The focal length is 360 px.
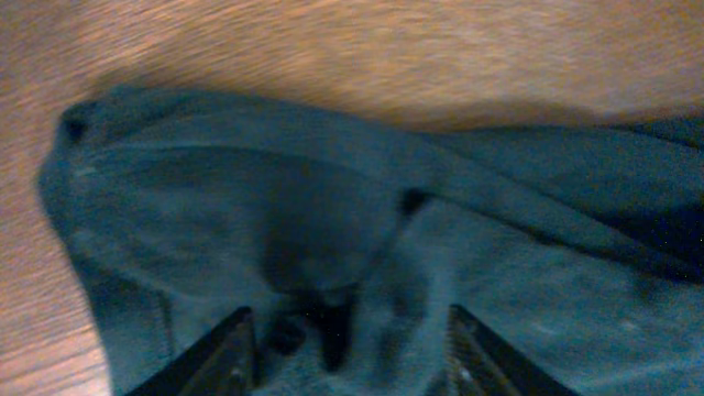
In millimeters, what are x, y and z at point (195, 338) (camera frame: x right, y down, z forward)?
(-55, 49, 124)

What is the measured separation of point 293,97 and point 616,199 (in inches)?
4.30

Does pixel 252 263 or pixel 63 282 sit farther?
pixel 63 282

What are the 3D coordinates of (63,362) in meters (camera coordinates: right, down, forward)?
(-0.110, 0.062, 0.134)

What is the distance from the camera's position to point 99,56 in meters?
0.116

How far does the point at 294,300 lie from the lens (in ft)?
0.375

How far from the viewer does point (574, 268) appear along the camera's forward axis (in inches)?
4.21

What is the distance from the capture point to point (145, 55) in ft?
0.378

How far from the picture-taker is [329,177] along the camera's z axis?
10.1 centimetres

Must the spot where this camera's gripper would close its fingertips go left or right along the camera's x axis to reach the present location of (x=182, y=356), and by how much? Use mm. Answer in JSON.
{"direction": "left", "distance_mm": 31}

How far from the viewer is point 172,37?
11.4 cm

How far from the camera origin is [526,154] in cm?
11.2

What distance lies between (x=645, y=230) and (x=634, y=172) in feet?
0.069

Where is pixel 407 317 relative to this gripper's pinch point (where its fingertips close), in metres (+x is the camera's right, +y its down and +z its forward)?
(0.018, 0.004, 0.017)

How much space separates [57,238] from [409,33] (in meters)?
0.139

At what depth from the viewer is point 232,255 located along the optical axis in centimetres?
10.4

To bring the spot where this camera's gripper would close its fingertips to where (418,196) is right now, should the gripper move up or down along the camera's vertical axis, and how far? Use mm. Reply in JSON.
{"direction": "up", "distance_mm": 34}

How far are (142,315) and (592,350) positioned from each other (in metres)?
0.150

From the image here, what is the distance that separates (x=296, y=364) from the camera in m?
0.113

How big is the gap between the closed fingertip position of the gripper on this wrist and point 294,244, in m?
0.029

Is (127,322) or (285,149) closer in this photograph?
(285,149)

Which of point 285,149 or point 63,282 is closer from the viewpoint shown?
point 285,149

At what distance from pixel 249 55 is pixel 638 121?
125mm

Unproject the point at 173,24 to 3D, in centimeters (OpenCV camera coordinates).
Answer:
(-5.8, -5.6, 11.3)

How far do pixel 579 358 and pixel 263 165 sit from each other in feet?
0.376
